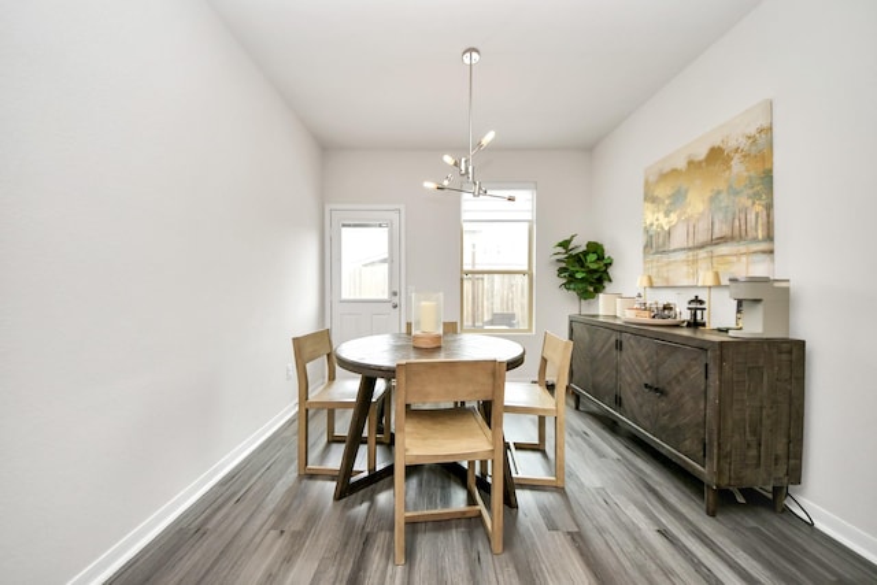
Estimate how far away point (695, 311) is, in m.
2.49
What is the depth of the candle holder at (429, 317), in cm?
218.4
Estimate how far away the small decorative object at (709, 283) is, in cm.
231.8
